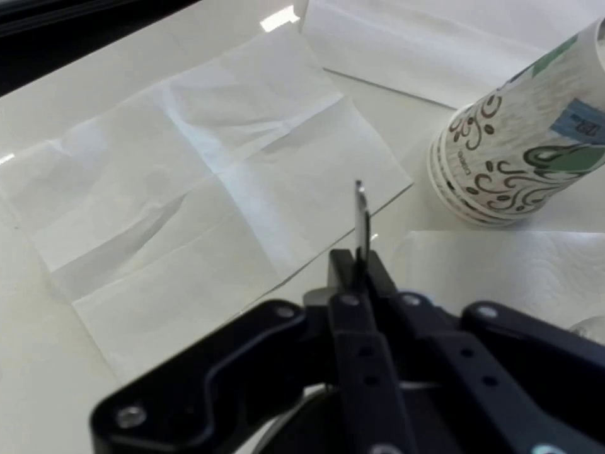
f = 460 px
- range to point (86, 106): 29.4 centimetres
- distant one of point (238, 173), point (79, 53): point (79, 53)
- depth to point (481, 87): 37.7 centimetres
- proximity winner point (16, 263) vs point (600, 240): point (16, 263)
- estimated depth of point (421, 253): 32.3 centimetres
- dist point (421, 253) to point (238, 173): 13.6 centimetres
